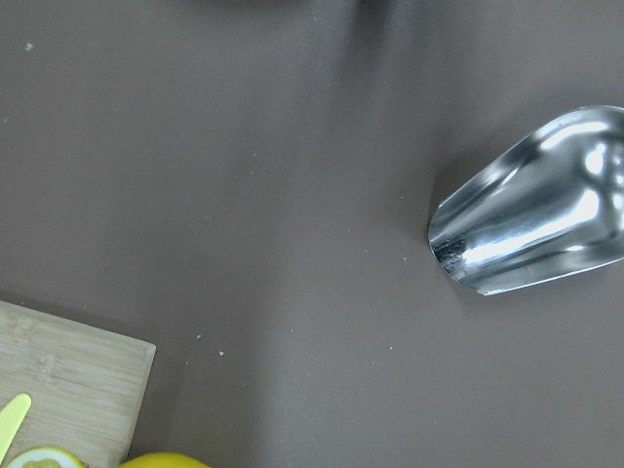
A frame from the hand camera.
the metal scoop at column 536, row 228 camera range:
11.5in
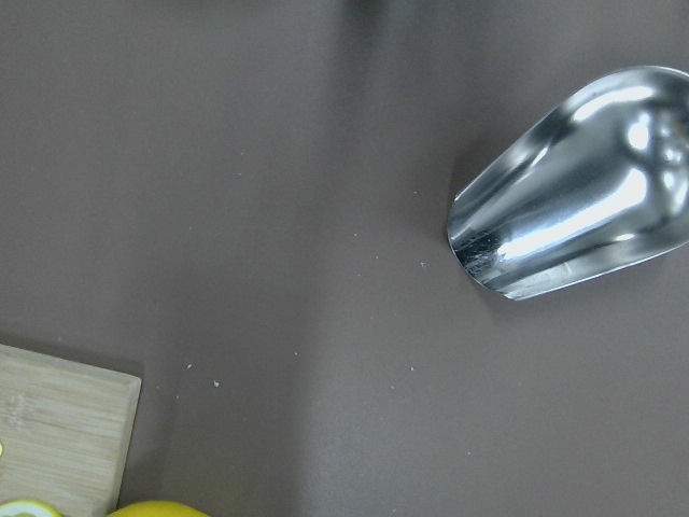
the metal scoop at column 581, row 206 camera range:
10.7in
